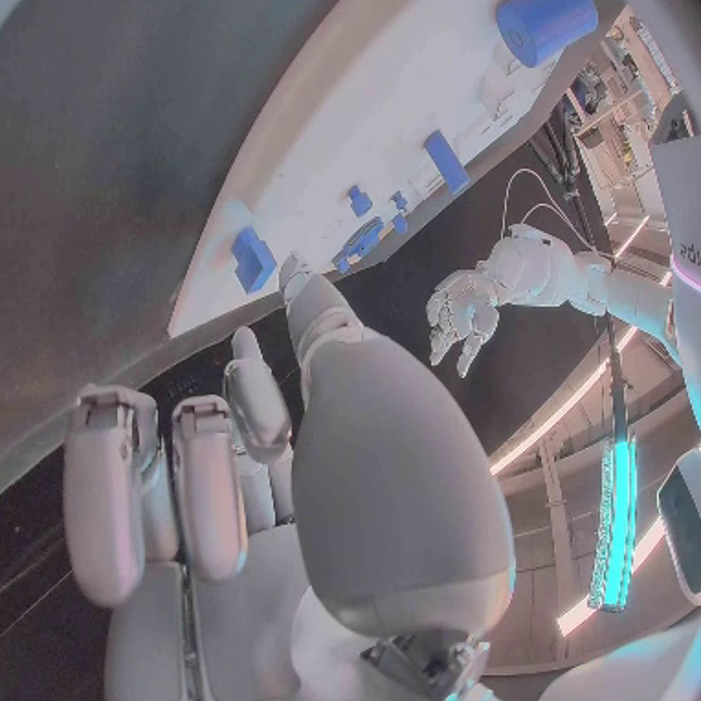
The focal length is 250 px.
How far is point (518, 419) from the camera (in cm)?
115.4
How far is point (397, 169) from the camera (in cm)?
15.7
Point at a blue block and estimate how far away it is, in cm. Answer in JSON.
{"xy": [254, 267], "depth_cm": 12.6}
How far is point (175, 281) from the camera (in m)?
0.125
